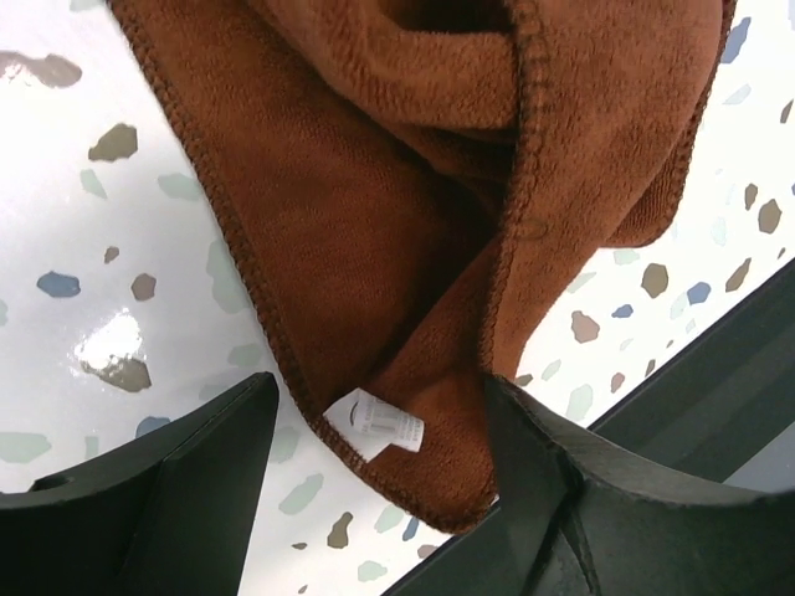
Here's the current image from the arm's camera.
Can you tell how far the tag at pixel <377, 425> is from the camera?
A: 0.09 meters
B: 0.05 meters
C: 0.17 meters
D: 0.31 meters
C
Do you know how wide the tag at pixel <377, 425> is?
A: 0.01 meters
B: 0.02 meters
B
